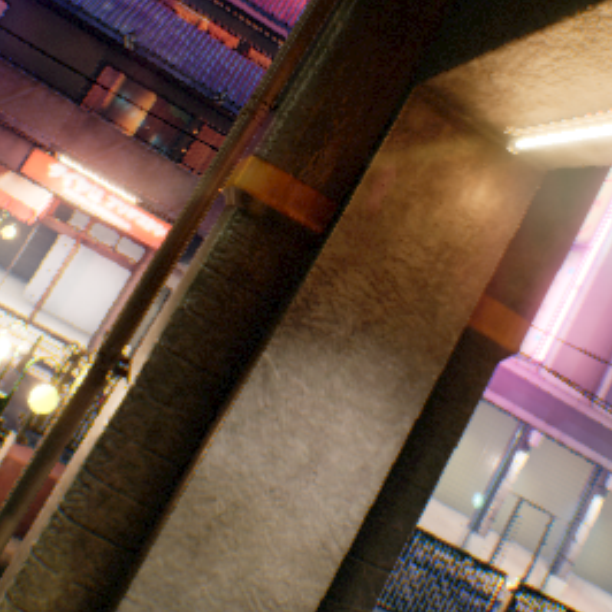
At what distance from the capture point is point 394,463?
7274mm

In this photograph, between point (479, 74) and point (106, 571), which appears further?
point (106, 571)

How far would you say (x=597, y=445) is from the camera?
74.5 ft

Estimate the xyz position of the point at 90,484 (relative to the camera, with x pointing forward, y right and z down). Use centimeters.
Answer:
(679, -183, 144)

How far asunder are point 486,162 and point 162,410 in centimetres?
367

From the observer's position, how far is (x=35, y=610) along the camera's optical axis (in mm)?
6806

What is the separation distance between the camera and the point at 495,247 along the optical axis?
6.78 m

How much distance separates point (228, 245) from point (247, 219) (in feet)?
0.93

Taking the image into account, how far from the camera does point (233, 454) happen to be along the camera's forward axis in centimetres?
655

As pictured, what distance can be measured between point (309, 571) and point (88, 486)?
2.03m

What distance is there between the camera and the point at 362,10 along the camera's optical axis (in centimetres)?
661

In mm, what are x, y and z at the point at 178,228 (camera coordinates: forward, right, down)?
(6900, -1186, -775)

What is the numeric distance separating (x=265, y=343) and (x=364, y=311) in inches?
35.7

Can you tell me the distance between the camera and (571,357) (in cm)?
2213

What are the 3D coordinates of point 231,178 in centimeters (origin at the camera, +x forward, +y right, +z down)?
(744, -76, -135)

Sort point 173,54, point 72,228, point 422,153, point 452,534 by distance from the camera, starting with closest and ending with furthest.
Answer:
1. point 422,153
2. point 173,54
3. point 72,228
4. point 452,534

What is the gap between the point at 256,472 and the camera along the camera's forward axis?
6609mm

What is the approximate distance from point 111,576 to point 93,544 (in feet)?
1.06

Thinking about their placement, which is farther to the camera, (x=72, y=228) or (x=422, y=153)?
(x=72, y=228)

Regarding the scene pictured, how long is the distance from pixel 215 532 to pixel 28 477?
176cm

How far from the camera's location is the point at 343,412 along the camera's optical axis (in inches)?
264

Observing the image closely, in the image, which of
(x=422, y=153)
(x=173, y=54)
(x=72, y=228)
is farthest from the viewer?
(x=72, y=228)

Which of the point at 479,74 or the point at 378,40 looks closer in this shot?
the point at 479,74
